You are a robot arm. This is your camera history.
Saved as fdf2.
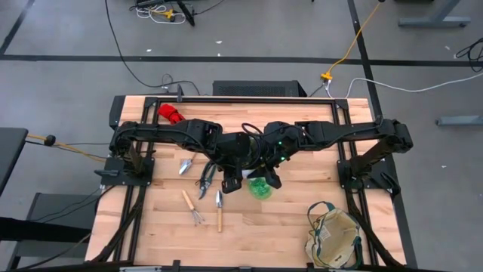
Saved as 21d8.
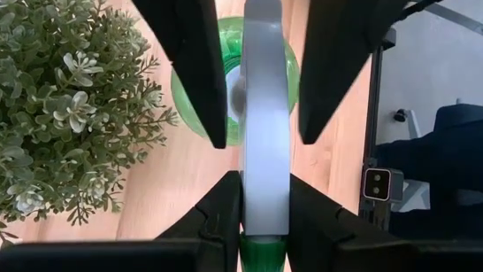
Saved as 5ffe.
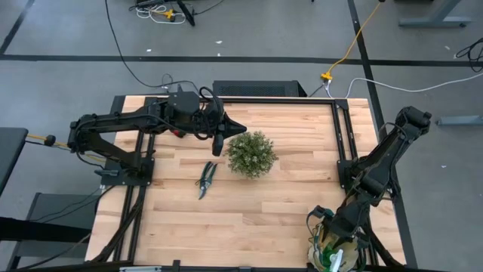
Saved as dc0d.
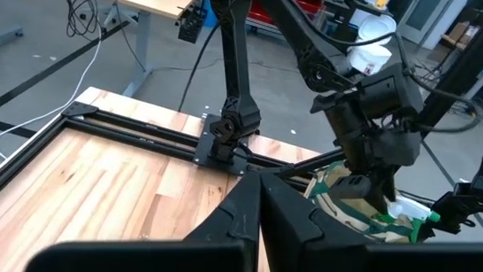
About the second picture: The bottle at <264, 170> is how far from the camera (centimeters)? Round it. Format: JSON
{"estimate_cm": 9}
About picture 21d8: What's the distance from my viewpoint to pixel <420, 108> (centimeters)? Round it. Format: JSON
{"estimate_cm": 164}
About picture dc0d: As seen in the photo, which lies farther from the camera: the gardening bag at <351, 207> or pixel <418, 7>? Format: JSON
{"estimate": "pixel <418, 7>"}
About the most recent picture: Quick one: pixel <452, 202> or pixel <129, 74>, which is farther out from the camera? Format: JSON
{"estimate": "pixel <129, 74>"}
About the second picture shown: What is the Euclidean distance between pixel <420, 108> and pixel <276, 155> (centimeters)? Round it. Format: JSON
{"estimate_cm": 185}
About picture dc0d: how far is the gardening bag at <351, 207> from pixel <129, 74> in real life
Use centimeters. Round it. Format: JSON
{"estimate_cm": 243}
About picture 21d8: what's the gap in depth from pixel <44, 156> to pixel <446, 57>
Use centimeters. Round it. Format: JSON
{"estimate_cm": 158}
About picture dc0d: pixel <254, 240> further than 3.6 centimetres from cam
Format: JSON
{"estimate": true}
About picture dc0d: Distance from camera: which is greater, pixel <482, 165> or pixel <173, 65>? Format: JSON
{"estimate": "pixel <173, 65>"}
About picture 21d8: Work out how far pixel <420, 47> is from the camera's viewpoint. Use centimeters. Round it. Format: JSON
{"estimate_cm": 168}
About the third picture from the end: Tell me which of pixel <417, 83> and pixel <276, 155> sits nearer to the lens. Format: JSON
{"estimate": "pixel <276, 155>"}
